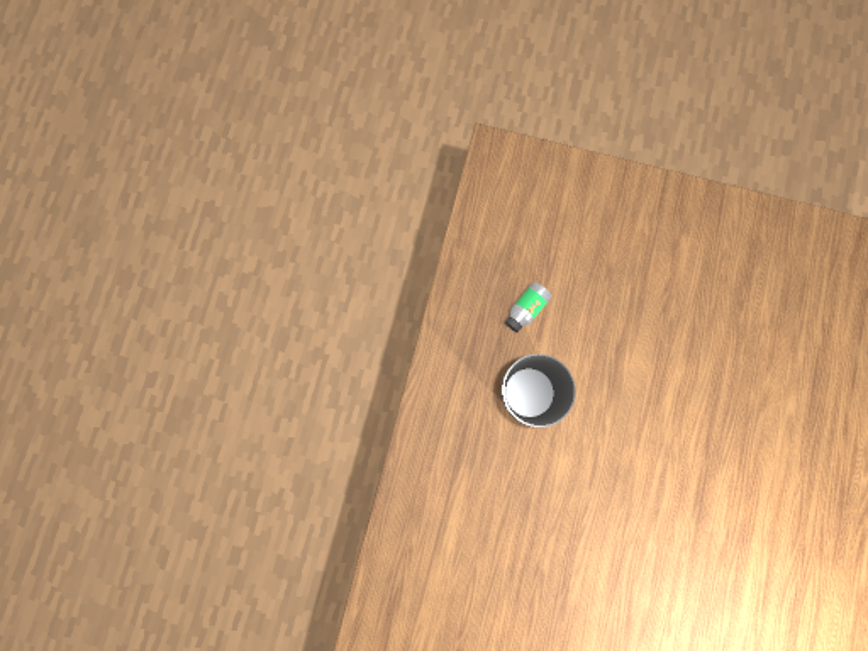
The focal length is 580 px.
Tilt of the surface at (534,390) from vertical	90°
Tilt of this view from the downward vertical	9°
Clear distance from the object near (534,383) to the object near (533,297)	6 centimeters
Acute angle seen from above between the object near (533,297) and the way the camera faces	40°
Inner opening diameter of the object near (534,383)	11 centimeters
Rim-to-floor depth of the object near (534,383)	10 centimeters
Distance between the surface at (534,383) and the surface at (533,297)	16 centimeters
